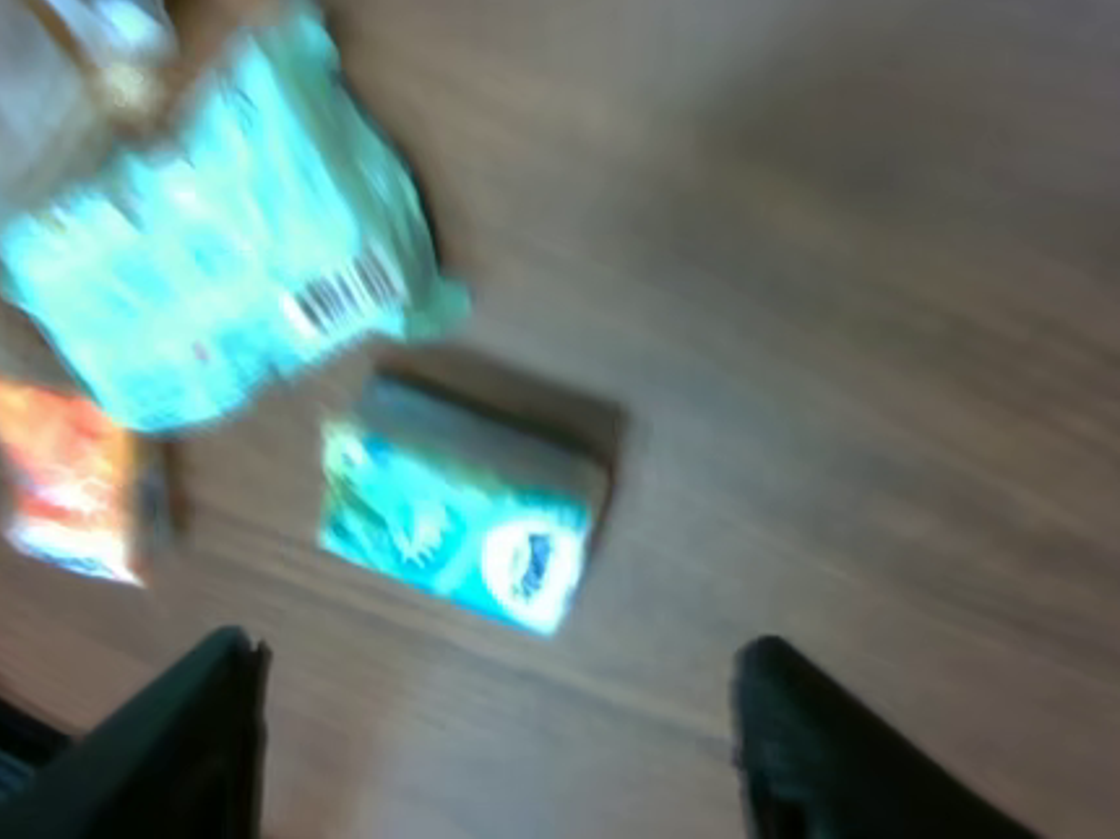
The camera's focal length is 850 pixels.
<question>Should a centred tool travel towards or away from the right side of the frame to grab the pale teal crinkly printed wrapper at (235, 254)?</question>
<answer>away from</answer>
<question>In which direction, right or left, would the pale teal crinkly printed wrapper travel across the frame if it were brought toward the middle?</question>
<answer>right</answer>
